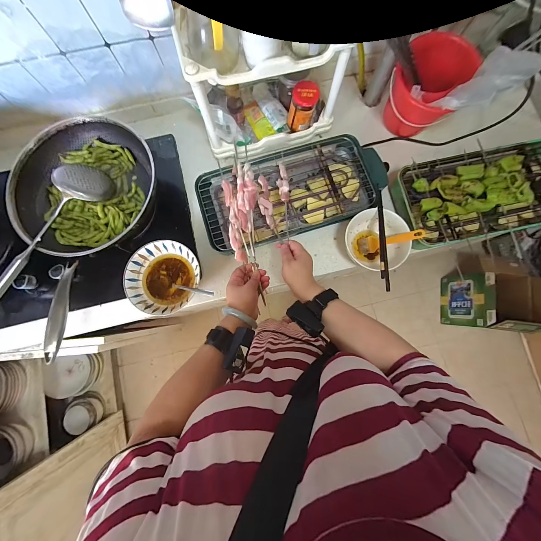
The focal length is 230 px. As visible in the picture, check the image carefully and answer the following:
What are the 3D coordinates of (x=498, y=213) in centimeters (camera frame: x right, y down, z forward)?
(57.4, -14.3, 58.2)

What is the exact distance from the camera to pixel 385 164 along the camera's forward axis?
629 mm

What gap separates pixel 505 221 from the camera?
1.930 feet

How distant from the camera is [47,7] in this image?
45.4 centimetres

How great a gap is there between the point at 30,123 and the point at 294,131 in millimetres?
759

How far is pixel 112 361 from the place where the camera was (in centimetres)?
125.3

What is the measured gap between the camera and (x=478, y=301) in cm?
113.0

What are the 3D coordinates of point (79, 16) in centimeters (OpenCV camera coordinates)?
(-39.2, -52.2, 47.6)

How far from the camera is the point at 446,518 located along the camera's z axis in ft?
0.53

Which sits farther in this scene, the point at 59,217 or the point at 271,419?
the point at 59,217

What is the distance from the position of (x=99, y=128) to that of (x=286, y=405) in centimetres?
73.4

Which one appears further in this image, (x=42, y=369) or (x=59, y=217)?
(x=42, y=369)

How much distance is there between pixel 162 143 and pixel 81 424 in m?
1.41

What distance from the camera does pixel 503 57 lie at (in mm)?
472

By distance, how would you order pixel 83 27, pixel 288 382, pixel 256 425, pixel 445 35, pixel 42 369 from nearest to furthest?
pixel 256 425, pixel 288 382, pixel 83 27, pixel 445 35, pixel 42 369

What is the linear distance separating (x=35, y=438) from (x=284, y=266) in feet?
3.98

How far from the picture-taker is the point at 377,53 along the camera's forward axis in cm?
69.8

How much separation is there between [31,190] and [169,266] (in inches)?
13.92

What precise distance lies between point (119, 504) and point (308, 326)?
12.20 inches

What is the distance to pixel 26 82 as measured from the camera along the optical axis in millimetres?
559

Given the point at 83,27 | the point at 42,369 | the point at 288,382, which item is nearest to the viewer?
the point at 288,382

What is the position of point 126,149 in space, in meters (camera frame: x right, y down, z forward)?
(-0.368, -0.310, 0.593)
